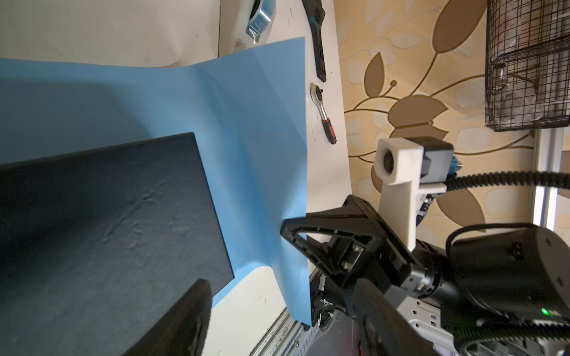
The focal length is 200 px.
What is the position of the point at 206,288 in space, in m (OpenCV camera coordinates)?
(-0.035, 0.046, 0.089)

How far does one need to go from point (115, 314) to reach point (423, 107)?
68.7 centimetres

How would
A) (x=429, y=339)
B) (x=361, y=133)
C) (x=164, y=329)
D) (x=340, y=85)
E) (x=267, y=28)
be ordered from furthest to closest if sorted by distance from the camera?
(x=361, y=133), (x=340, y=85), (x=429, y=339), (x=267, y=28), (x=164, y=329)

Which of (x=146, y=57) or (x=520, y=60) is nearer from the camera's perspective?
(x=146, y=57)

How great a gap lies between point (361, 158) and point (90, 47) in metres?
0.657

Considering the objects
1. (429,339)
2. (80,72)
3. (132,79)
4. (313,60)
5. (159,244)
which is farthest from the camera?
(313,60)

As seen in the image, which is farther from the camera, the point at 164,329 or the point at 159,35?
the point at 159,35

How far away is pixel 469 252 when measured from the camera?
0.565 ft

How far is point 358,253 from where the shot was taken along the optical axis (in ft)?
0.598

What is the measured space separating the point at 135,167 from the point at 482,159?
696 mm

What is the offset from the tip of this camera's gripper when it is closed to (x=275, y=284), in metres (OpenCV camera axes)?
(-0.016, 0.123, 0.252)

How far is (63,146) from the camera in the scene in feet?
0.502

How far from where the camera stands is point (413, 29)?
0.511m

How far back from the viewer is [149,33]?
19.8 cm

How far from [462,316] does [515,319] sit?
3.9cm

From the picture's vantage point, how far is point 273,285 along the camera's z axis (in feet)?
1.131

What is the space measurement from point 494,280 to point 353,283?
0.347ft

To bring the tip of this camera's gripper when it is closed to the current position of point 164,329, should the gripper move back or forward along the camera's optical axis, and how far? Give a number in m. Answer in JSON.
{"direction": "back", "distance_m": 0.030}

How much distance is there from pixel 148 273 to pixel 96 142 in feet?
0.382

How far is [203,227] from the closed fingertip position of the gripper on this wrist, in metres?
0.098

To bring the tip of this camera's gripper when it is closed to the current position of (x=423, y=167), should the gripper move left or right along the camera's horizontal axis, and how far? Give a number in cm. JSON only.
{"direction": "right", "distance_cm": 10.7}

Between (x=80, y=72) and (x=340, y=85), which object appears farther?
(x=340, y=85)

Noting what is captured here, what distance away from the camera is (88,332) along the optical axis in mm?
111

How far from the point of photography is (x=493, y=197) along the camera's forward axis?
1.630 ft

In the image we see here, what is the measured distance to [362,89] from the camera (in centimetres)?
61.5

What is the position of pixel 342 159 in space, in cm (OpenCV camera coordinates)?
(16.9, -5.1, 58.2)

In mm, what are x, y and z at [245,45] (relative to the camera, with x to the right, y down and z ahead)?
(-49, -155, 249)
